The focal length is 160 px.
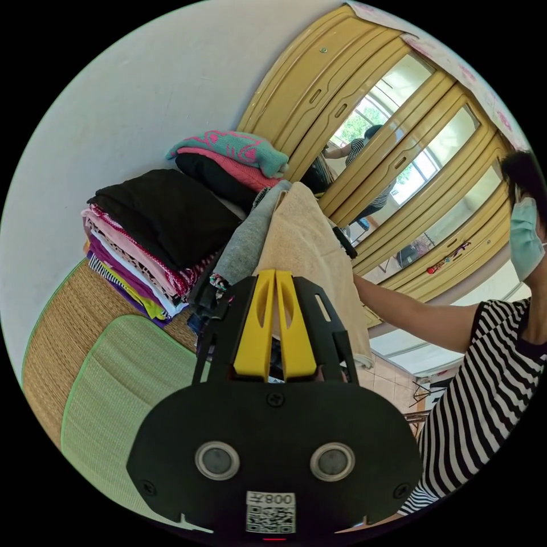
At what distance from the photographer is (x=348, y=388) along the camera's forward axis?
0.049 m

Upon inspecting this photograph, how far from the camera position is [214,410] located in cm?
4.3

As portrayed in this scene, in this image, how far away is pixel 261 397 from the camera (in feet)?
0.157

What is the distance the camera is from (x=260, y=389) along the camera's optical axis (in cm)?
5.1

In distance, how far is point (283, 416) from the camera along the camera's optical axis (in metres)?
0.042

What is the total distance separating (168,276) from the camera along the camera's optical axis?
26.8 centimetres

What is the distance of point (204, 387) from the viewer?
0.162 feet

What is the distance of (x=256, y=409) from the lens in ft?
0.145

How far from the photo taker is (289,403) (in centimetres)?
4.6

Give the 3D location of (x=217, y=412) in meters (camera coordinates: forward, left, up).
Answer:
(0.042, 0.020, -0.046)
